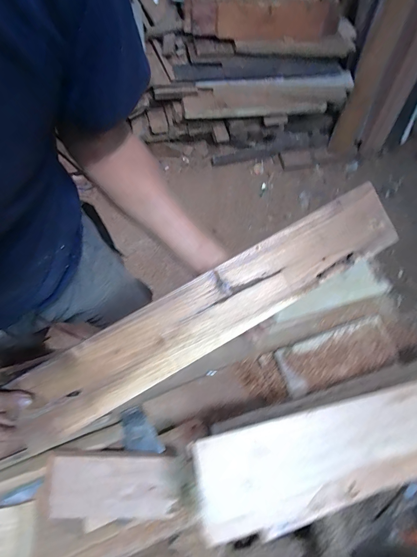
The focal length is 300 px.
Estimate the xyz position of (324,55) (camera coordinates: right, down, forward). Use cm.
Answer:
(53.0, -101.2, 136.9)

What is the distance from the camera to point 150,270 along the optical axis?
1475 mm

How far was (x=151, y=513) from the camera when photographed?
0.559 m

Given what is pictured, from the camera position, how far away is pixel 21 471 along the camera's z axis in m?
0.584

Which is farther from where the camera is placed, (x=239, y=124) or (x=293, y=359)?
(x=239, y=124)

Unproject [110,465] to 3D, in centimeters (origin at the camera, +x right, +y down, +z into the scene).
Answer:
(-18.9, 35.8, 57.7)

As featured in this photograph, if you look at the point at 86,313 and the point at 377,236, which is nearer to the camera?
the point at 377,236

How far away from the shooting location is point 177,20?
1.349 meters

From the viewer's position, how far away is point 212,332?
44.6 centimetres

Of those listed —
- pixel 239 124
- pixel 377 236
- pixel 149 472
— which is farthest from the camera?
pixel 239 124

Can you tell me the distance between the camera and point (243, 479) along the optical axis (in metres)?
0.368

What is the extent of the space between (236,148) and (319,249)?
1.352m

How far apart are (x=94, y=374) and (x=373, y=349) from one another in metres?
0.636

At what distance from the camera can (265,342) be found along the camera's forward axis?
0.758 metres

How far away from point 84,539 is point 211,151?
5.215ft

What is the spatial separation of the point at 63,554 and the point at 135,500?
179 millimetres

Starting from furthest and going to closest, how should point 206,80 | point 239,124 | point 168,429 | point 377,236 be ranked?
1. point 239,124
2. point 206,80
3. point 168,429
4. point 377,236

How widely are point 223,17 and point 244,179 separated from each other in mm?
685

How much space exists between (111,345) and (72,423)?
11.9 cm

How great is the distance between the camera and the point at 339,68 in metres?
1.376

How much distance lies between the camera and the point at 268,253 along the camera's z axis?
0.455 m

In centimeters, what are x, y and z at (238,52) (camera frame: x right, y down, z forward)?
(13.1, -98.2, 130.5)

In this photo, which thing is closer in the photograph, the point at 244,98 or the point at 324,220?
the point at 324,220
